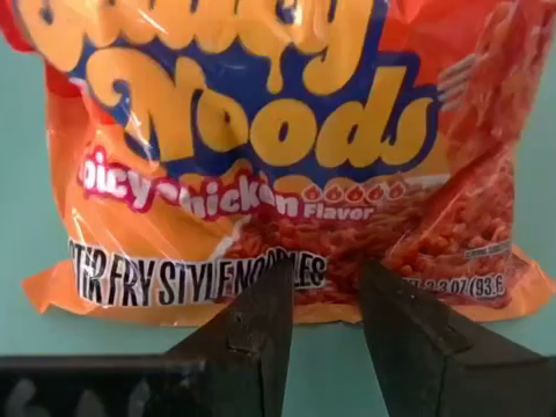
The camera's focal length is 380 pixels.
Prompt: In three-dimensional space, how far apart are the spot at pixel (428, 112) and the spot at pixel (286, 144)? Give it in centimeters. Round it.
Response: 3 centimeters

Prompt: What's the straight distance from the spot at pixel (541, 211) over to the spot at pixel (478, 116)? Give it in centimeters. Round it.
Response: 6 centimeters

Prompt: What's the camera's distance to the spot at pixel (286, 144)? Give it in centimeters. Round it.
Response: 9 centimeters

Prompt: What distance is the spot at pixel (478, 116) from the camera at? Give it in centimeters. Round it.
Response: 9 centimeters

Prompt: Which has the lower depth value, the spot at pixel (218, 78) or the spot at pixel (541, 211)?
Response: the spot at pixel (218, 78)

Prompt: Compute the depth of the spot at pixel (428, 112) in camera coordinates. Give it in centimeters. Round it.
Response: 8 centimeters

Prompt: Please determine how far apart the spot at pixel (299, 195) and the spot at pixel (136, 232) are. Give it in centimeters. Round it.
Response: 4 centimeters

